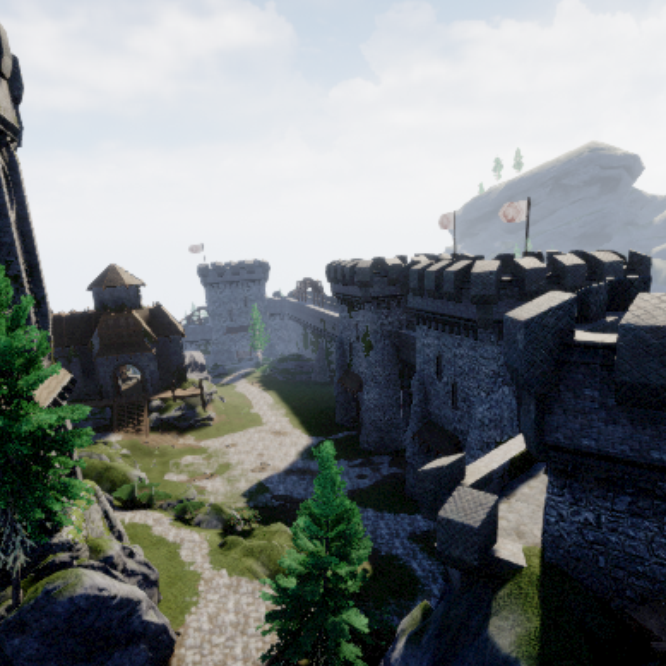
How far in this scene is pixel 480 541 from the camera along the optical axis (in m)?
14.8

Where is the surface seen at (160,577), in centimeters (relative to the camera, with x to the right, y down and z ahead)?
(-920, 1312, 2769)

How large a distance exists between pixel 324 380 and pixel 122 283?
3085 cm

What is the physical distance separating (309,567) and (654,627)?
1351 centimetres

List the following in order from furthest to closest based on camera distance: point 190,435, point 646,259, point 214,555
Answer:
point 190,435, point 646,259, point 214,555

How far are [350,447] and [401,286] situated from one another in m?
19.1

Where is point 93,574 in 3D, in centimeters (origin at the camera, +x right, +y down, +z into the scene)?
(-871, 883, 1894)

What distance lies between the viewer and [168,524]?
3395 centimetres

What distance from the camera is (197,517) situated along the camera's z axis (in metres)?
34.9

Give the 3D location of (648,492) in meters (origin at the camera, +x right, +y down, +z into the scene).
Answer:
(7.23, 3.70, 12.10)

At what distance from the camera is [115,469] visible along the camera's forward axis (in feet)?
131

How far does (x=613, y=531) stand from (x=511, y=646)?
3.78 metres

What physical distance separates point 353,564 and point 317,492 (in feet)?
10.2

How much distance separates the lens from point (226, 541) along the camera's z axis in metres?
30.9

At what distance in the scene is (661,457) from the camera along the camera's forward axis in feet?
37.7

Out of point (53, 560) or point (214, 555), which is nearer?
point (53, 560)

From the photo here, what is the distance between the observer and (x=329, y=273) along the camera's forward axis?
5876cm

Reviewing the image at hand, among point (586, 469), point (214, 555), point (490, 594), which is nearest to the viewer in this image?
point (586, 469)

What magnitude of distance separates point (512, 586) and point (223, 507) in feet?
81.0

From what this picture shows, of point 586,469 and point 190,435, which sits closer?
point 586,469

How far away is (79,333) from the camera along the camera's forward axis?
6132cm

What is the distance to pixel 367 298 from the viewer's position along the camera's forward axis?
4951 centimetres
